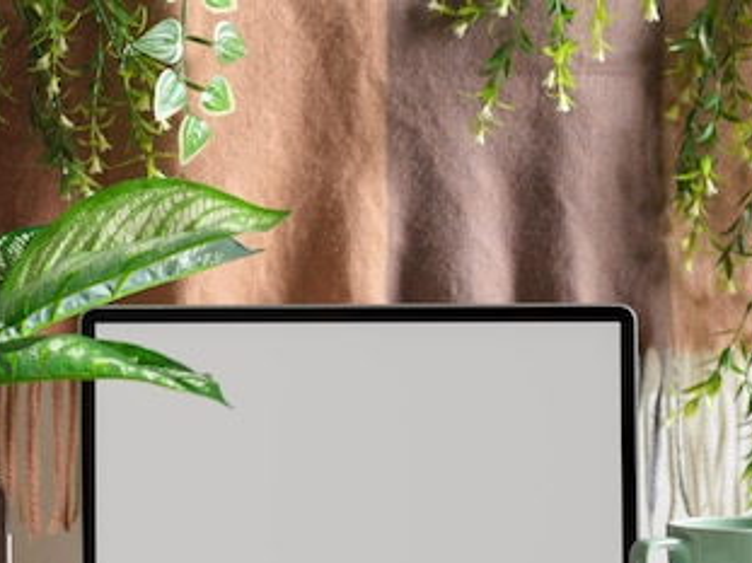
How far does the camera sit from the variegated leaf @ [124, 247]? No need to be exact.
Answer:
154 cm.
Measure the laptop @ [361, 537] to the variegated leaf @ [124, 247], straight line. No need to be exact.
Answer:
22 cm.
